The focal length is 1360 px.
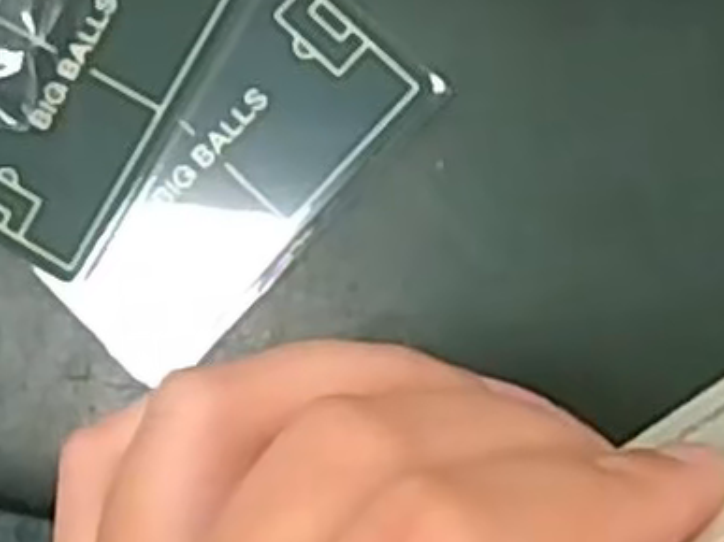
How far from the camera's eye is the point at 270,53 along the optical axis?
28.7 cm

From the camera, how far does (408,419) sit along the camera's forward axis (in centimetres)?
15.3

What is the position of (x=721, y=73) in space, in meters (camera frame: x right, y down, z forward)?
(0.073, -0.040, 0.283)

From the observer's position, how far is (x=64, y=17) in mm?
291

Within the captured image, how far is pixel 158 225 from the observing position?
0.287 metres

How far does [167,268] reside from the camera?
0.286 m

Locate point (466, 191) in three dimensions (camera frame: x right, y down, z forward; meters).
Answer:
(0.021, -0.017, 0.285)

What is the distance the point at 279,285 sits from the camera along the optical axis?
0.936ft

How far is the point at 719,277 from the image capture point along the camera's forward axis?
279 mm

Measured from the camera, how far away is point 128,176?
0.945 ft

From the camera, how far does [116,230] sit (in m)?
0.288
